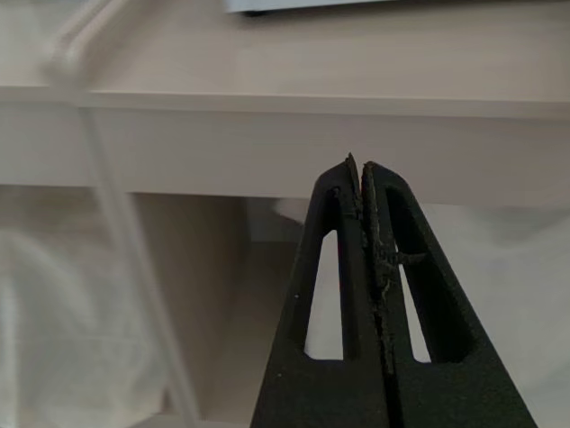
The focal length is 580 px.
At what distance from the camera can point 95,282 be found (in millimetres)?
765

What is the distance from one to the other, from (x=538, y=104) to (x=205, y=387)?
0.560 meters

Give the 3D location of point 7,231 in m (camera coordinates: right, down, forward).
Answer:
(-0.349, 0.021, 0.752)

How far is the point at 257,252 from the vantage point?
975 millimetres

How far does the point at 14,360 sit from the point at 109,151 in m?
0.436

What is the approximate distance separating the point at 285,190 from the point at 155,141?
11.0cm

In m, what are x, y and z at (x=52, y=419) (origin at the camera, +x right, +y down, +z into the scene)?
(-0.312, 0.276, 0.799)

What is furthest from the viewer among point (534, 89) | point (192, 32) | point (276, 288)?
point (276, 288)

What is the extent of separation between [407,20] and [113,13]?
0.244 meters

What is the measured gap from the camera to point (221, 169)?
1.575ft

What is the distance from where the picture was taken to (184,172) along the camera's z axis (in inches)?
19.29

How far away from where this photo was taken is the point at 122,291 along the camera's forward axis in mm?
765

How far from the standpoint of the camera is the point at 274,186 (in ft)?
1.579

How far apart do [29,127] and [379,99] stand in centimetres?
28.3

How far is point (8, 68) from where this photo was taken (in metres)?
0.473

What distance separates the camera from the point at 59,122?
47.4 cm

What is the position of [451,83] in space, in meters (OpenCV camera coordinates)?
(0.120, -0.094, 0.416)

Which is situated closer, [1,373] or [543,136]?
[543,136]

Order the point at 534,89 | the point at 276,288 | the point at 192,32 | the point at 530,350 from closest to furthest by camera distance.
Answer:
the point at 534,89 < the point at 192,32 < the point at 530,350 < the point at 276,288

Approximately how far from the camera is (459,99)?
0.401 meters

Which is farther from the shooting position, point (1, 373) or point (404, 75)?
point (1, 373)

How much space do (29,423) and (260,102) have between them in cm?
61.2

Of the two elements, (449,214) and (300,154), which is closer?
(300,154)
